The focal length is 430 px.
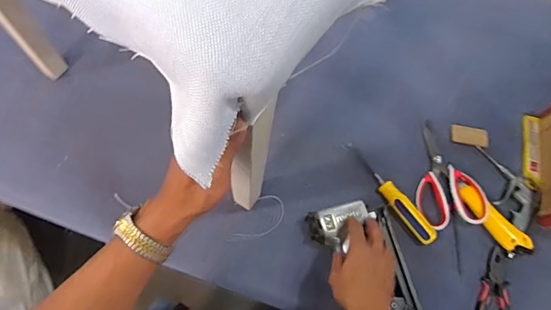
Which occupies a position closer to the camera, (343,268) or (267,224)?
(343,268)

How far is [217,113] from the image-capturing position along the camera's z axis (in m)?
0.304

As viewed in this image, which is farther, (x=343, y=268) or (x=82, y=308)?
(x=343, y=268)

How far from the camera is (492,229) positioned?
2.310 feet

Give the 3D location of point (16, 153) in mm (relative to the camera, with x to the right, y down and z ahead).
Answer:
(-444, -3, 731)

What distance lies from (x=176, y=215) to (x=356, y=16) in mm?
564

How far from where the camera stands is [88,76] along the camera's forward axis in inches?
30.86

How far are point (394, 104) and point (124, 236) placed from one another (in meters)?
0.548

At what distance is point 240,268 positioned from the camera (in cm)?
70.4

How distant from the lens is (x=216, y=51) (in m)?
0.284

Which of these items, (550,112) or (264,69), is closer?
(264,69)

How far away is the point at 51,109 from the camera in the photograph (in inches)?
28.80

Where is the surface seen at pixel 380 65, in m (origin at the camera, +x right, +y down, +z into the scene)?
(0.196, -0.167, 0.791)

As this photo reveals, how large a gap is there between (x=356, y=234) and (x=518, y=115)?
1.399ft

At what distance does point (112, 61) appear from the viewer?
804 mm

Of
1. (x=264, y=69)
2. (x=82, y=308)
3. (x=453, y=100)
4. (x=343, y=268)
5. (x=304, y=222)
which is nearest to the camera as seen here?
(x=264, y=69)

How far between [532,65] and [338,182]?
439 millimetres

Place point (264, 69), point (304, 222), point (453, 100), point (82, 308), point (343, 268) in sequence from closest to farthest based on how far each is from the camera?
point (264, 69) < point (82, 308) < point (343, 268) < point (304, 222) < point (453, 100)

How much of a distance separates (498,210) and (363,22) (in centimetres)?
40.6

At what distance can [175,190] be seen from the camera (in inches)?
15.37

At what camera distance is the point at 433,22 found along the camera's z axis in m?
0.791

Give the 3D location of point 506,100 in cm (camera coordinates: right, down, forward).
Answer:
(42.5, -10.1, 78.7)

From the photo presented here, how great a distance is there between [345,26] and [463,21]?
0.727 ft
